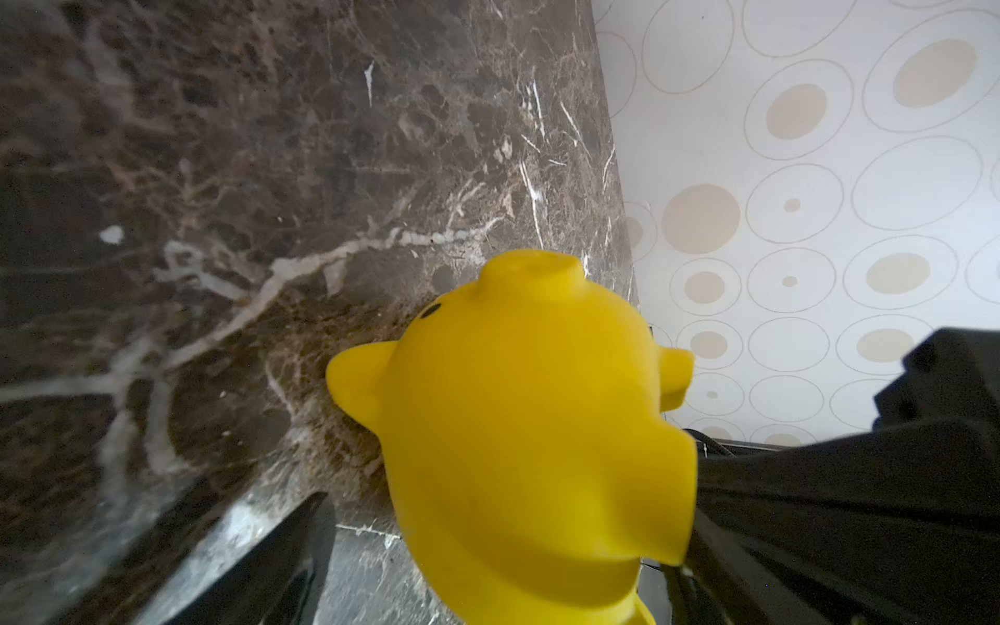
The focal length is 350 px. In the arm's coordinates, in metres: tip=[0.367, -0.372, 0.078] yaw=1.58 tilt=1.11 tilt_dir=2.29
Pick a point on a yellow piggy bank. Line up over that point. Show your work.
Yellow piggy bank: at (515, 398)
Where the gripper would land: (353, 473)
Error right in the picture ≈ -0.013 m, ignoring height (the point only appears right of the landing spot because of the viewpoint)
Error up in the picture ≈ 0.029 m
Picture right, in the arm's axes = (cos(yaw), sin(yaw)) = (cos(1.58), sin(1.58)) = (-0.009, 1.000)
Picture up, in the arm's axes = (-sin(yaw), cos(yaw)) = (-1.000, -0.009)
Move = error right × picture right + error up × picture up = -0.013 × (-0.009, 1.000) + 0.029 × (-1.000, -0.009) = (-0.029, -0.013) m
New position = tip + move = (0.367, -0.372) + (-0.029, -0.013) = (0.338, -0.385) m
Distance to move = √((-0.029)² + (-0.013)²) = 0.032 m
Lined up before the move (within 0.02 m)? 0.032 ≥ 0.02, so no
